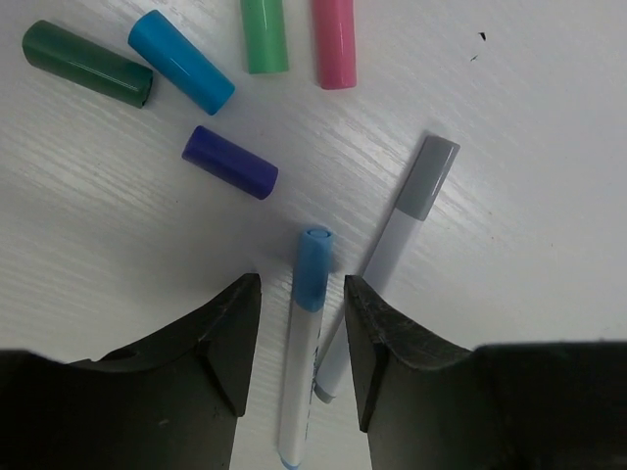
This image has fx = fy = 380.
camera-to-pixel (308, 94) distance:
126 mm.
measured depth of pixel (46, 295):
135 mm.
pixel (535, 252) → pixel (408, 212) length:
73 mm.
